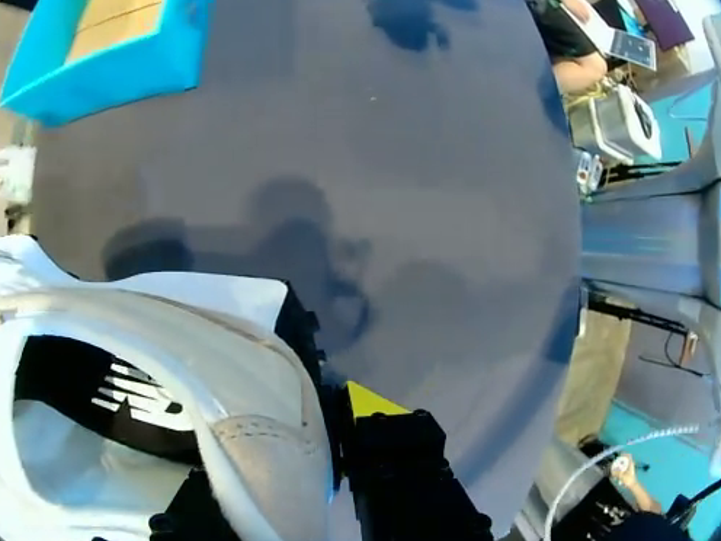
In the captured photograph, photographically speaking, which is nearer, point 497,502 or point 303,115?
point 303,115

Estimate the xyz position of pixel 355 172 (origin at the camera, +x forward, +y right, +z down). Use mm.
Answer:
(381, -5, -125)

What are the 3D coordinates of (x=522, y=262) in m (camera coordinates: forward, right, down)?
(0.442, 0.260, -0.012)

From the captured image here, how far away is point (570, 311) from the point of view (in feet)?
1.561

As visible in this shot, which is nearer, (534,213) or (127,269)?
(127,269)

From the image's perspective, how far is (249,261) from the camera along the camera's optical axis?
364 mm

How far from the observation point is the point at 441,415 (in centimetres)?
43.8

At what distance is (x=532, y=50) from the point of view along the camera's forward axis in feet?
1.399

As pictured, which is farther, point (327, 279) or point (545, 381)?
point (545, 381)

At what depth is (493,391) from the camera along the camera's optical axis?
454 mm

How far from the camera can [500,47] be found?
1.351 ft

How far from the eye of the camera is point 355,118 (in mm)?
375

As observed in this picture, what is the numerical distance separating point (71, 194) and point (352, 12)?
20.57 inches

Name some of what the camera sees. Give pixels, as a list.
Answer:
- shoe [106,391]

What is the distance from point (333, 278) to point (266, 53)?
335 mm

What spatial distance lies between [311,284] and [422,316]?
0.157 metres

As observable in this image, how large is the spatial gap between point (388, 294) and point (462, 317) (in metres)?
0.121

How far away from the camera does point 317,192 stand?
1.226ft
